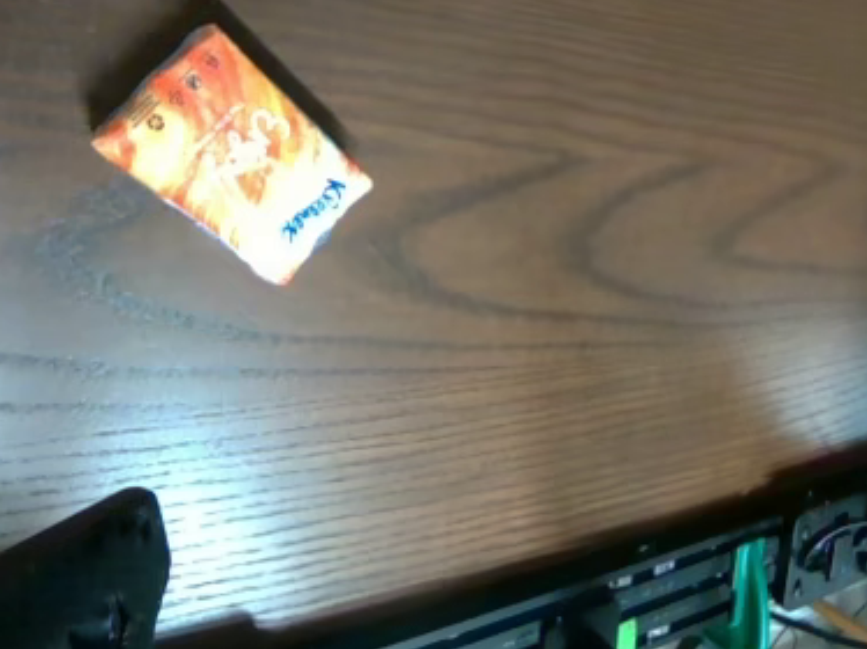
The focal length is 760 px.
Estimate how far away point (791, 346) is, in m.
0.46
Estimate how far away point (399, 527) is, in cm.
33.7
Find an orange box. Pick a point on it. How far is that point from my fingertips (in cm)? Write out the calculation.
Where the fingertips would meet: pixel (514, 532), depth ~ 9.5 cm
Orange box: pixel (209, 135), depth ~ 23.3 cm
Forward = object depth - fingertip depth = 23.3 - 9.5 = 13.8 cm
Right of the fingertips ~ -9.6 cm
Down from the fingertips ~ -7.4 cm
Straight-line distance = sqrt(forward**2 + right**2 + down**2) = sqrt(13.8**2 + (-9.6)**2 + (-7.4)**2) = 18.4 cm
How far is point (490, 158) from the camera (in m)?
0.32
